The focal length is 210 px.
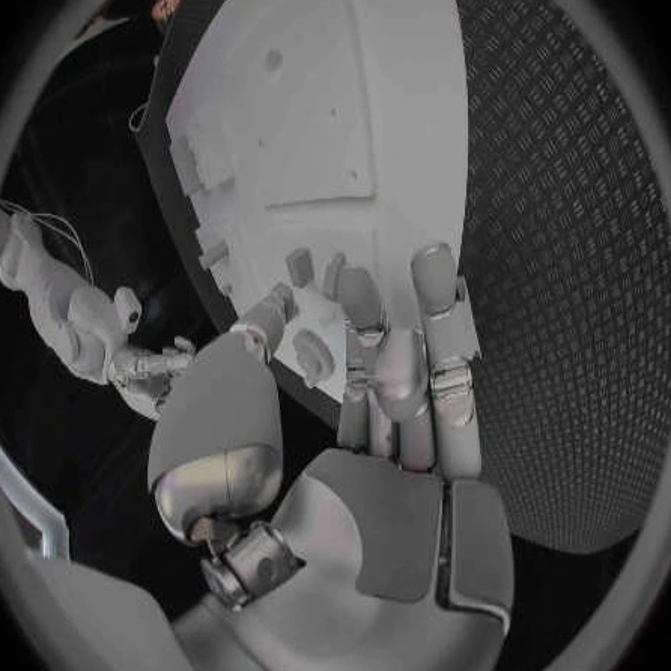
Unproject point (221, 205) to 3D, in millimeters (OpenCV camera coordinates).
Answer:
(-141, -130, 211)

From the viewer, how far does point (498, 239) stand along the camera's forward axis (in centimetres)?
8.5

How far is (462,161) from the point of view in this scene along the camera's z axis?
0.258 ft

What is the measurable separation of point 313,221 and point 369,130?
7.5 cm

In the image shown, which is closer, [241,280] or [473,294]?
[473,294]

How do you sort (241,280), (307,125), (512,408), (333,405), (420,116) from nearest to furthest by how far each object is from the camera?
(420,116), (307,125), (512,408), (241,280), (333,405)

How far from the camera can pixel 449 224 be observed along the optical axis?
102 mm

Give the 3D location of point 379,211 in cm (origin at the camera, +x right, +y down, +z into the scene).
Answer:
(2.9, -6.5, 12.2)

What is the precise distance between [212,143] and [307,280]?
0.152 meters

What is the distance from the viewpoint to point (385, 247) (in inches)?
5.29

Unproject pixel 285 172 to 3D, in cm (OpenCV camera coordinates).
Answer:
(-3.8, -9.8, 13.2)

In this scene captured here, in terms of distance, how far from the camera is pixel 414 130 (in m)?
0.083

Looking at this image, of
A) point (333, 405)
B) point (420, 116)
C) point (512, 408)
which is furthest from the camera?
point (333, 405)

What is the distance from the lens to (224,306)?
40.8 centimetres

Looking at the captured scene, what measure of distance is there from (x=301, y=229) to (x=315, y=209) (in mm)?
17

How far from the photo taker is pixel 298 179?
129 mm

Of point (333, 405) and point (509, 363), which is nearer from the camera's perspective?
point (509, 363)

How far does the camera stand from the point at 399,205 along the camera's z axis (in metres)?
0.113

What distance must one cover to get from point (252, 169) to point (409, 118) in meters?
0.141

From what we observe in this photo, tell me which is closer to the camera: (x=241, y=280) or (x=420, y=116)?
(x=420, y=116)

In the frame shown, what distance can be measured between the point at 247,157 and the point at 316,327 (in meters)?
0.157

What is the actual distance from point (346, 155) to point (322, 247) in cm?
6.0

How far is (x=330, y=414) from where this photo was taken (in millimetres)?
356
